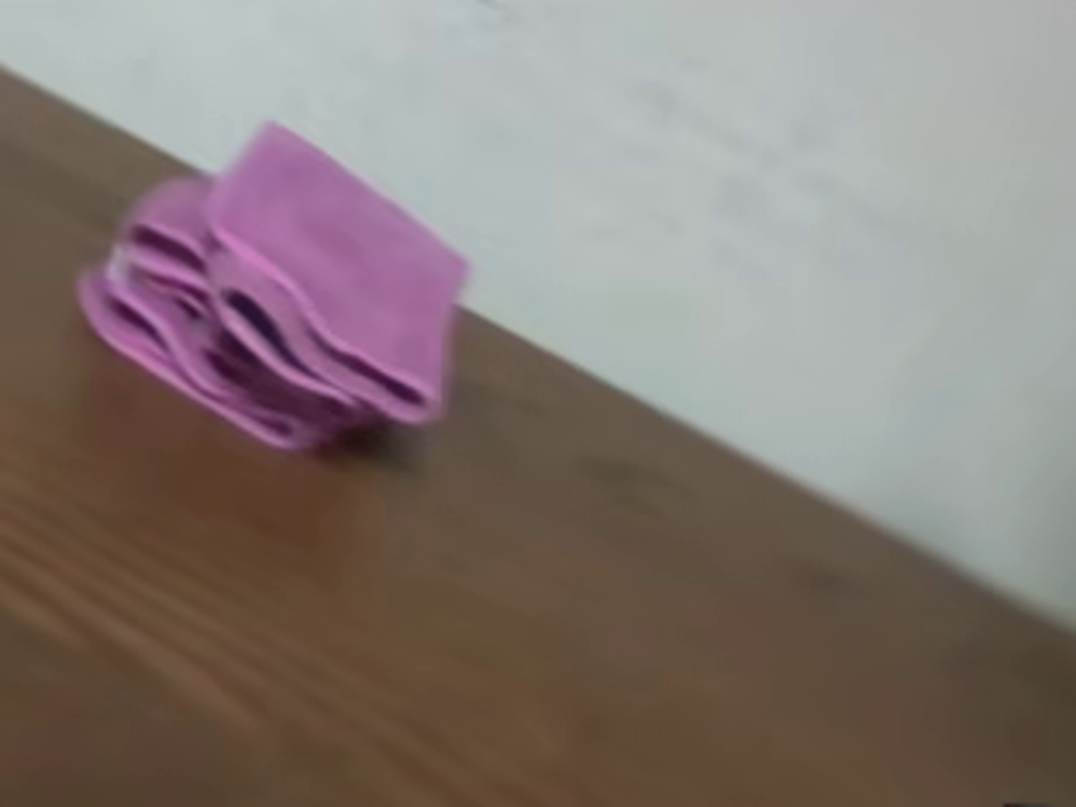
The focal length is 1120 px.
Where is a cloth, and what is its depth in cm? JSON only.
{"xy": [277, 287], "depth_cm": 40.0}
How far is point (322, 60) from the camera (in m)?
0.614
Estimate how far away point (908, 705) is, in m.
0.503
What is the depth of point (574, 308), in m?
0.647
